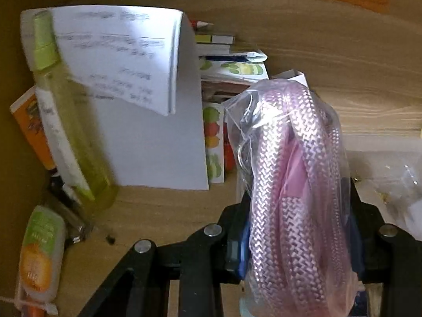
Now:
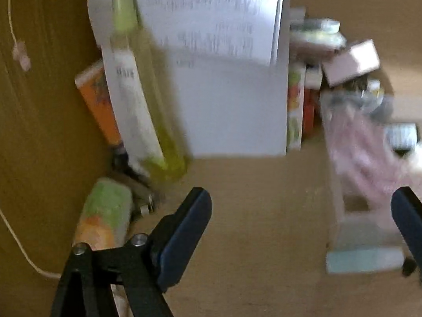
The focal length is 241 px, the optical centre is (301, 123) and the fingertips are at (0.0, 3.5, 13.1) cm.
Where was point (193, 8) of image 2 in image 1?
[99, 49]
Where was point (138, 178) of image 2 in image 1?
[71, 206]
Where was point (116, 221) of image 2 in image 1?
[51, 250]
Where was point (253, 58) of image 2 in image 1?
[152, 107]
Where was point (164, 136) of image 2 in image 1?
[89, 169]
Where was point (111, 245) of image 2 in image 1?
[49, 273]
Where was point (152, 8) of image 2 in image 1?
[67, 44]
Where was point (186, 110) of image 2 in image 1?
[109, 142]
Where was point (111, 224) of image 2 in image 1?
[48, 253]
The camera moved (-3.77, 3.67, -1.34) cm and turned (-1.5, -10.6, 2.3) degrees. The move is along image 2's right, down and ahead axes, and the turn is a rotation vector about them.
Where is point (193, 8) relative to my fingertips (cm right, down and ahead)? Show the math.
Match in image 1: (99, 49)
Lens distortion: large, but it has little effect on this depth
With the camera's turn undone = (99, 49) rotated by (1.5, 10.6, -2.3) degrees = (162, 58)
Disparity in y = 58 - 8 = 50 px
Pixels from centre = 58 - 123 = -65 px
Depth = (focal length * move down - pixels from centre * move ahead) / disparity = (241 * 3.67 - (-65) * (-1.34)) / 50 = (884.47 - 87.1) / 50 = 797.37 / 50 = 15.9 cm
Right of the camera ~ -8.4 cm
Down from the camera ~ -9.0 cm
From the fingertips = (right, down, depth) - fingertips = (-8.4, -9.0, 15.9) - (0.0, 3.5, 13.1) = (-8.4, -12.5, 2.8) cm
Between the fingers? no
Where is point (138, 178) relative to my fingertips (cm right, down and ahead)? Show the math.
Match in image 1: (71, 206)
Lens distortion: too large to triangulate
Depth by eye ~ 23.5 cm
Right of the camera ~ -19.5 cm
Down from the camera ~ 6.6 cm
From the fingertips = (right, down, depth) - fingertips = (-19.5, 6.6, 23.5) - (0.0, 3.5, 13.1) = (-19.5, 3.1, 10.4) cm
Between the fingers? no
